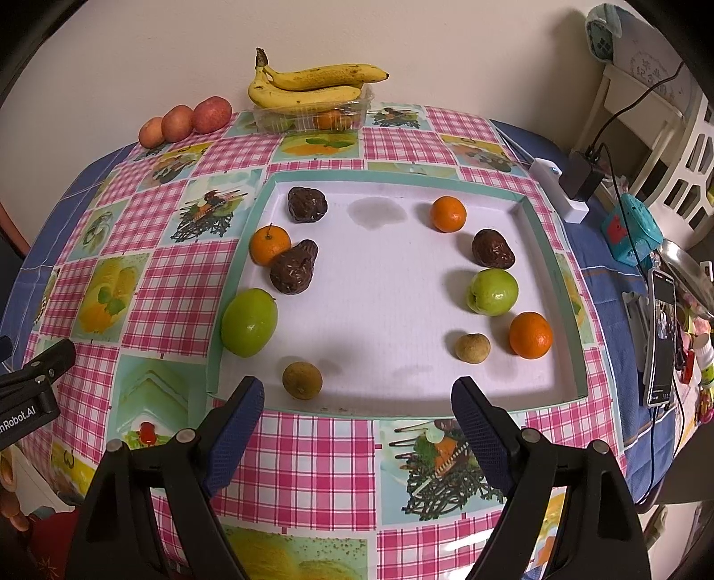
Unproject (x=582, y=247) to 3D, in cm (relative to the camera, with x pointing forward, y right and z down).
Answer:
(26.2, 29.7, -7.8)

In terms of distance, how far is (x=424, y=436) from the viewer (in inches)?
6.84

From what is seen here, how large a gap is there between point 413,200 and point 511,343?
0.586 feet

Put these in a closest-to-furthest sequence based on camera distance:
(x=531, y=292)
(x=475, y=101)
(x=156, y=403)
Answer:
1. (x=156, y=403)
2. (x=531, y=292)
3. (x=475, y=101)

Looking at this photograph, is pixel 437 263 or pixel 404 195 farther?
pixel 404 195

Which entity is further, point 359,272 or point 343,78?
point 343,78

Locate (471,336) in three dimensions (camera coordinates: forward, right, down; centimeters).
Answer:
(18.8, 8.5, 2.2)

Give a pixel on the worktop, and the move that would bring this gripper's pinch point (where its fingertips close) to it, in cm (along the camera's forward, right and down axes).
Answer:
(313,464), offset (3.3, -3.0, 7.0)

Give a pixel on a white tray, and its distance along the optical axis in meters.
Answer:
[529,210], 0.250 meters

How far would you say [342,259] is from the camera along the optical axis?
0.781 feet

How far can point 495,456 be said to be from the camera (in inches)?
2.62

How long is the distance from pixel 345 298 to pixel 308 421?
0.100m

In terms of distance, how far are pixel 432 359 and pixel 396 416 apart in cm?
5.3

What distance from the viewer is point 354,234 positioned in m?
0.251

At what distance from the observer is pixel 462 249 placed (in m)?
0.247

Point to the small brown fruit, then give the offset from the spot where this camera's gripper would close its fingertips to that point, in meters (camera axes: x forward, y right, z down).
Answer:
(302, 379), offset (0.042, -0.036, 0.011)

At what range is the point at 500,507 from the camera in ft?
0.456

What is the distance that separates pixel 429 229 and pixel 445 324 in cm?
10.3

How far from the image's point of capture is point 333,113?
324mm

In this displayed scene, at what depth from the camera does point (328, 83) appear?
0.314m
